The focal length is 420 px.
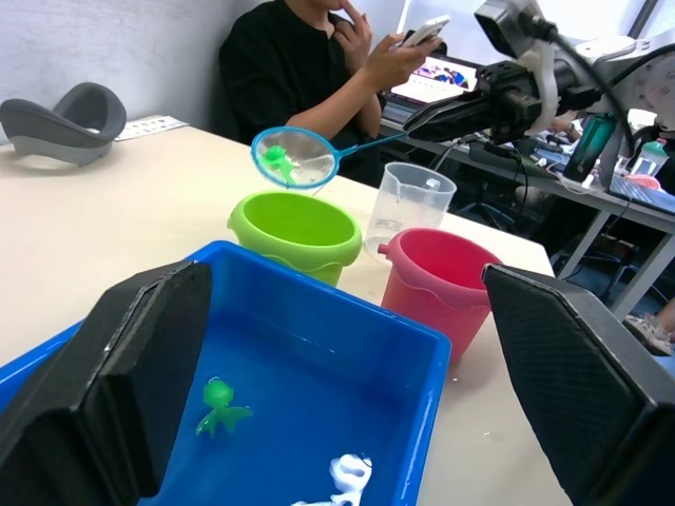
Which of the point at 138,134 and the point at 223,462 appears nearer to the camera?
the point at 223,462

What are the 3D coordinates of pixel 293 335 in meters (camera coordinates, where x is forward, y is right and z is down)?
(0.347, -0.032, 0.069)

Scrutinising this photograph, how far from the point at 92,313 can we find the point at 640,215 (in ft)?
4.821

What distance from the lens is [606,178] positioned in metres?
1.250

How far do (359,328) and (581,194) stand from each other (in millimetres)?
1189

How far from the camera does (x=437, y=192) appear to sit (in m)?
0.502

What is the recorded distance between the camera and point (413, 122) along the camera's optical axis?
1.256 feet

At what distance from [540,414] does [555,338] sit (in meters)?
0.016

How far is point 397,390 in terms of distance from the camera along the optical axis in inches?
12.50

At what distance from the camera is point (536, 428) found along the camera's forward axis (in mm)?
77

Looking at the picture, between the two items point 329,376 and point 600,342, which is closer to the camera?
point 600,342

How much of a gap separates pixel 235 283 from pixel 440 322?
177 mm

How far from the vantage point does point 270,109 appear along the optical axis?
2.989ft

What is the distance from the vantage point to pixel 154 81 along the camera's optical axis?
82.1 cm

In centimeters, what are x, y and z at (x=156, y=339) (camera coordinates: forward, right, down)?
(6.6, -2.8, 1.4)

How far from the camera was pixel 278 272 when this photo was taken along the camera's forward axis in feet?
1.117

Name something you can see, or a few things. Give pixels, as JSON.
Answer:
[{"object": "clear plastic measuring cup", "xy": [410, 206]}]

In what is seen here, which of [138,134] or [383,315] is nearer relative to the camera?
[383,315]
